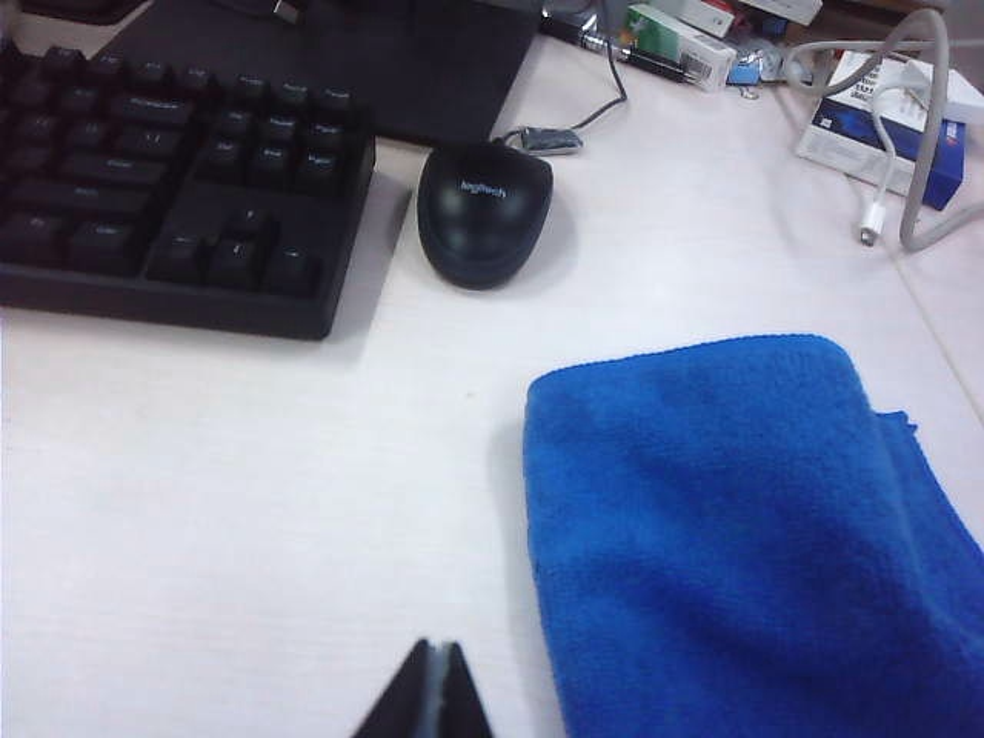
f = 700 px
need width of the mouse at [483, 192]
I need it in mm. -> about 57 mm
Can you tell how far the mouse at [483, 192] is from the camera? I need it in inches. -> about 12.1 in
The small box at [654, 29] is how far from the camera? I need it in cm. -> about 52.5 cm
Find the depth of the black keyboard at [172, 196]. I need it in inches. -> about 11.0 in
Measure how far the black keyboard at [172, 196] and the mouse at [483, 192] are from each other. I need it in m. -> about 0.127 m
